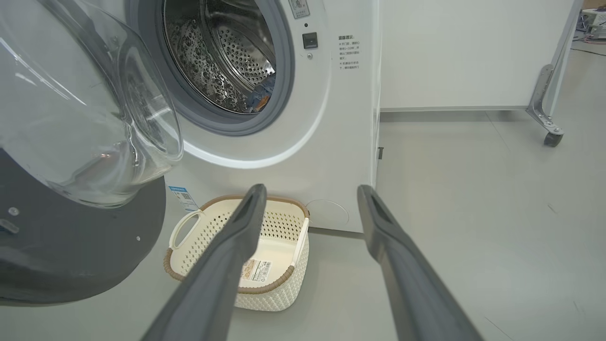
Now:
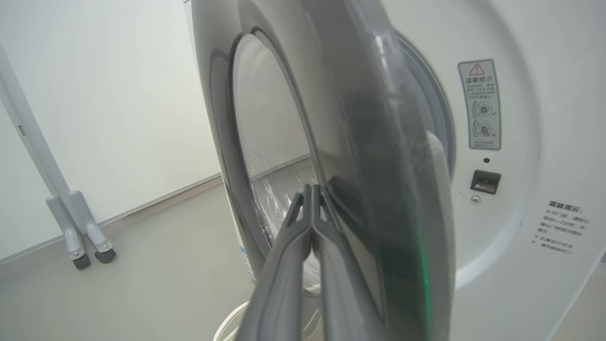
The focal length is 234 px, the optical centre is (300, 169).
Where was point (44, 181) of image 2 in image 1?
out of view
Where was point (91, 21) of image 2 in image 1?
out of view
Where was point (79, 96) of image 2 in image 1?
out of view
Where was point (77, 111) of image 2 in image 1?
out of view
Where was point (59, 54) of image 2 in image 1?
out of view
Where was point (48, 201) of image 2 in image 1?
out of view
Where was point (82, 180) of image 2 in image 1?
out of view
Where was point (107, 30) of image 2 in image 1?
out of view
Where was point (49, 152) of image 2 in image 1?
out of view
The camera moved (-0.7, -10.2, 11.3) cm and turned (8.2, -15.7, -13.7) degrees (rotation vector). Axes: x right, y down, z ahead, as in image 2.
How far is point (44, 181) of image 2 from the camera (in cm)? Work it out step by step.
Same point in image 1: out of view, so can't triangulate
Depth by eye ≈ 74.5 cm
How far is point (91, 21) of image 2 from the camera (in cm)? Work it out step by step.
Same point in image 1: out of view, so can't triangulate
Depth by eye ≈ 69.7 cm
